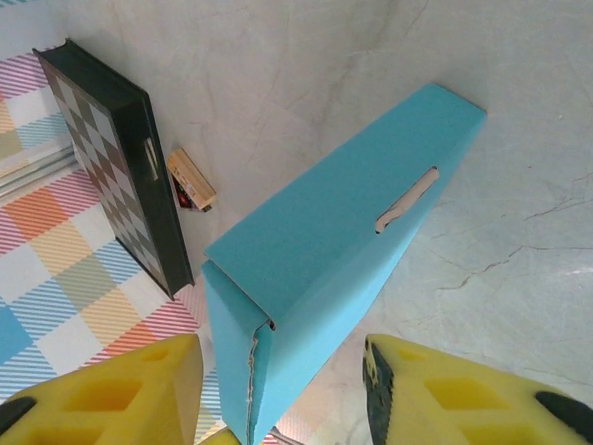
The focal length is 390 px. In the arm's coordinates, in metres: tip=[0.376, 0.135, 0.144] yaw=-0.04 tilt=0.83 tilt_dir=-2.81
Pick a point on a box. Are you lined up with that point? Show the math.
Box: at (330, 255)
Spot straight below the gripper: (509, 139)
Gap right in the picture: about -0.009 m
Gap up in the picture: about 0.006 m, after correcting for the viewing angle (in raw pixels, the point is below the landing spot)
Picture right, in the arm's axes = (cos(yaw), sin(yaw)) = (cos(-0.04), sin(-0.04)) = (0.999, -0.040)
Picture up, in the arm's axes = (-sin(yaw), cos(yaw)) = (0.040, 0.999)
Move = gap right * picture right + gap up * picture up = -0.009 * (0.999, -0.040) + 0.006 * (0.040, 0.999) = (-0.009, 0.006) m
New position = tip + move = (0.376, 0.135) + (-0.009, 0.006) = (0.367, 0.141) m
Length of the move = sqrt((-0.009)^2 + 0.006^2) = 0.011 m
Lined up (within 0.02 m)? 0.011 < 0.02, so yes
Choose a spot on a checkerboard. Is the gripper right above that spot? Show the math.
Checkerboard: at (110, 165)
Spot straight below the gripper: (509, 139)
Gap right in the picture: about -0.388 m
Gap up in the picture: about -0.189 m
Picture right, in the arm's axes = (cos(yaw), sin(yaw)) = (cos(-0.04), sin(-0.04)) = (0.999, -0.040)
Picture up, in the arm's axes = (-sin(yaw), cos(yaw)) = (0.040, 0.999)
Move = gap right * picture right + gap up * picture up = -0.388 * (0.999, -0.040) + (-0.189) * (0.040, 0.999) = (-0.395, -0.173) m
New position = tip + move = (0.376, 0.135) + (-0.395, -0.173) = (-0.019, -0.038) m
Length of the move = sqrt((-0.395)^2 + (-0.173)^2) = 0.431 m
Lined up (within 0.02 m)? 0.431 >= 0.02, so no
